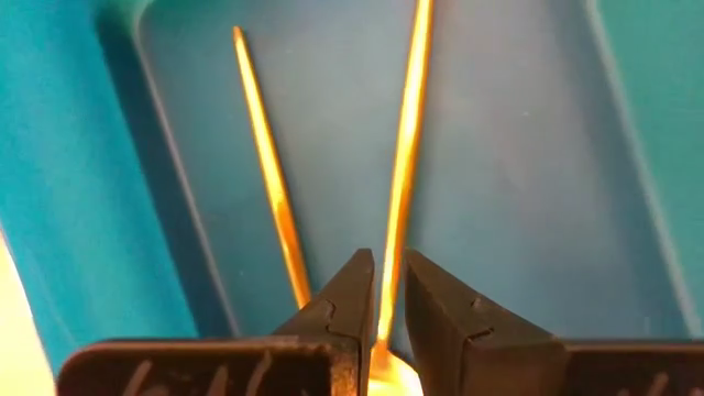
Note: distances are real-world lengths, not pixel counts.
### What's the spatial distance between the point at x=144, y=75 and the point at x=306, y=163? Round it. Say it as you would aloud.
Eight centimetres.

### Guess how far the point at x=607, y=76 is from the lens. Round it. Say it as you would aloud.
Twelve centimetres.

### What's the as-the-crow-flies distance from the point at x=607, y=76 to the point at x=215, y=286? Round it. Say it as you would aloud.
Seventeen centimetres.

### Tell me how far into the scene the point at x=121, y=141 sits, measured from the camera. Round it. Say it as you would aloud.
Fourteen centimetres.

